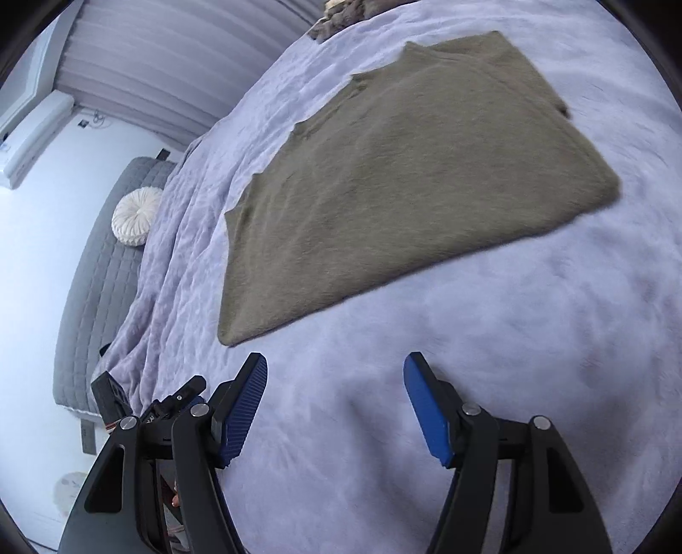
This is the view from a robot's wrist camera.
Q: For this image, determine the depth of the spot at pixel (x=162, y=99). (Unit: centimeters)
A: Roughly 126.9 cm from the viewpoint.
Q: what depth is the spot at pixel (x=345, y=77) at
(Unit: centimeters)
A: 29.4 cm.
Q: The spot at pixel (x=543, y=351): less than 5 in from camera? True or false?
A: true
